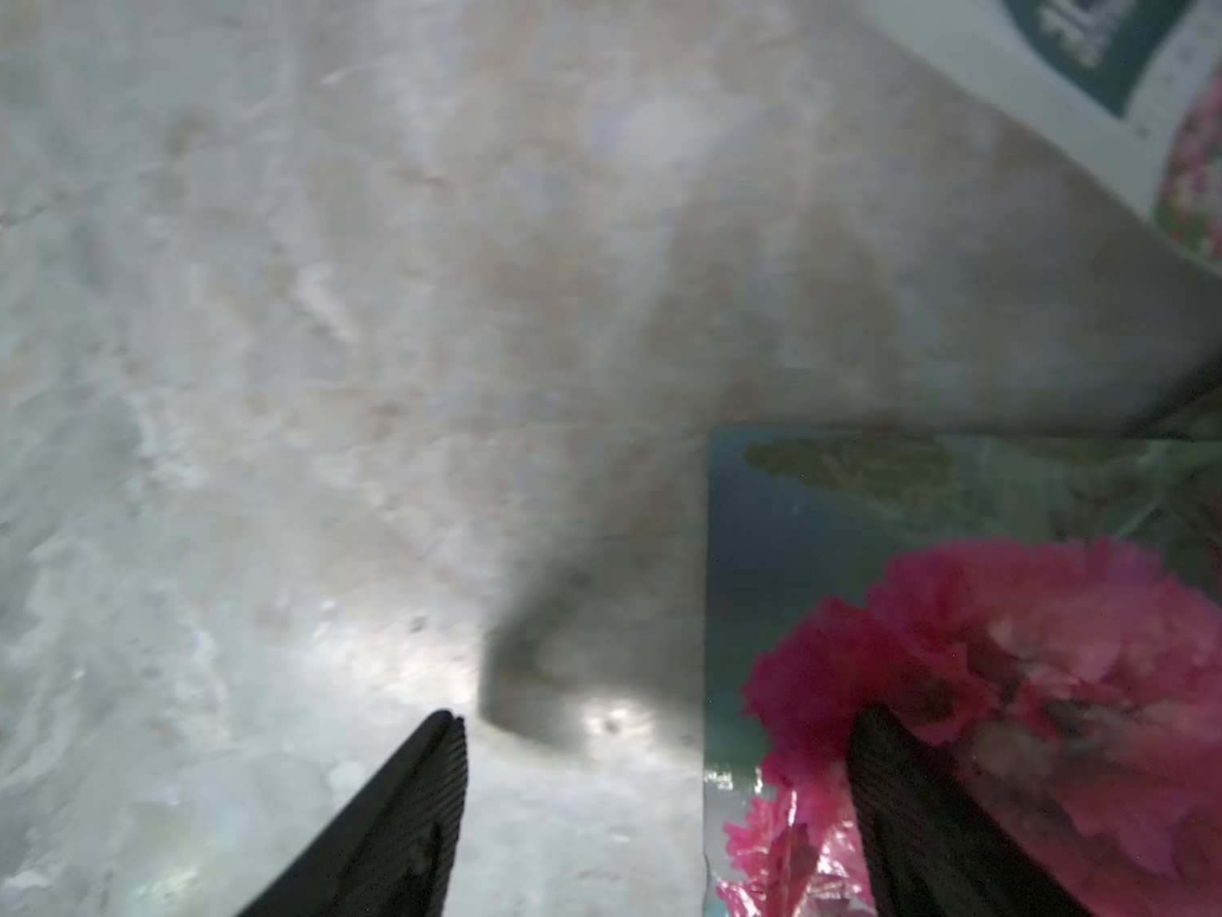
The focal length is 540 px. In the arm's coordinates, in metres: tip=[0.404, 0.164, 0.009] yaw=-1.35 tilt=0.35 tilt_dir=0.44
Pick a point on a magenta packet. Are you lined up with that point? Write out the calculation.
Magenta packet: at (1030, 662)
Going straight down, the gripper lands at: (649, 720)
Gap right in the image ~ 0.061 m
Gap up in the image ~ 0.017 m
Image right, in the arm's axes = (cos(yaw), sin(yaw)) = (cos(-1.35), sin(-1.35)) = (0.219, -0.976)
Image up, in the arm's axes = (-sin(yaw), cos(yaw)) = (0.976, 0.219)
Move = gap right * image right + gap up * image up = 0.061 * (0.219, -0.976) + 0.017 * (0.976, 0.219) = (0.030, -0.056) m
Target = tip + move = (0.404, 0.164) + (0.030, -0.056) = (0.434, 0.108) m
Distance to move = sqrt(0.030**2 + (-0.056)**2) = 0.064 m
Lined up (within 0.02 m)? 0.064 >= 0.02, so no
